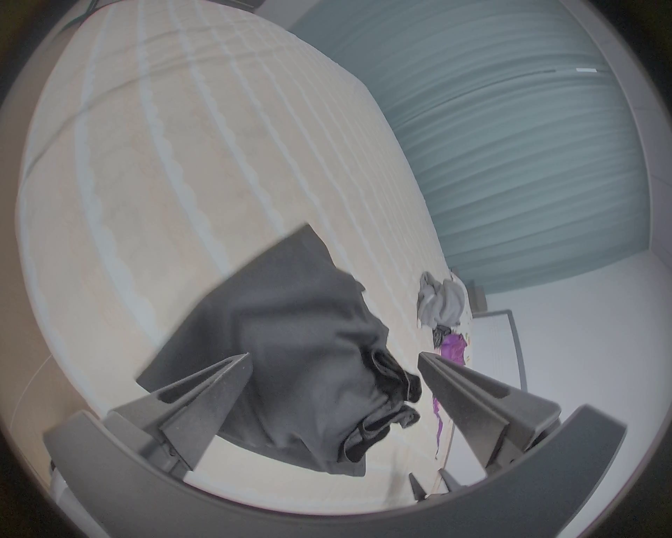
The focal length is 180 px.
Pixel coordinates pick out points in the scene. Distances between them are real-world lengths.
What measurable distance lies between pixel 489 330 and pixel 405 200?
4.094ft

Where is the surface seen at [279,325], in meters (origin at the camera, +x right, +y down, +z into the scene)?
(-0.051, 0.051, 0.157)

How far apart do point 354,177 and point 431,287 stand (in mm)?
423

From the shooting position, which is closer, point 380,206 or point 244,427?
point 244,427

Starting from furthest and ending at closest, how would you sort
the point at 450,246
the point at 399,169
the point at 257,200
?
1. the point at 450,246
2. the point at 399,169
3. the point at 257,200

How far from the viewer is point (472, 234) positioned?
51.20 inches

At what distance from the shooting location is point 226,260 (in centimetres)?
14.4

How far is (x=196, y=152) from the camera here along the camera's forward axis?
5.17 inches

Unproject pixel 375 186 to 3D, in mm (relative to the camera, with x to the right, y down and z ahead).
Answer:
(103, -212, 434)

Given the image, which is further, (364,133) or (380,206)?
(364,133)

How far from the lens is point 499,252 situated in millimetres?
1236

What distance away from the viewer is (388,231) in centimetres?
43.0

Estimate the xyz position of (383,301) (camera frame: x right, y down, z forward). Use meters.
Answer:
(0.091, 0.062, 0.336)

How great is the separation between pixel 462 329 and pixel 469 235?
0.904 m

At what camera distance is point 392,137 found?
35.35 inches

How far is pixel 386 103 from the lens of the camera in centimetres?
107.7

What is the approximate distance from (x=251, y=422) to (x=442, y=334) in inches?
26.32

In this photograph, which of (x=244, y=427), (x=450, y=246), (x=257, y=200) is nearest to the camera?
(x=244, y=427)

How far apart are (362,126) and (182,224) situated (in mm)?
618

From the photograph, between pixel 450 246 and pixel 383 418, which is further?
pixel 450 246

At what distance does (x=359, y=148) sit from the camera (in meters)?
0.423

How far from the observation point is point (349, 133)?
398 millimetres

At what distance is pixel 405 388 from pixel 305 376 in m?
0.129
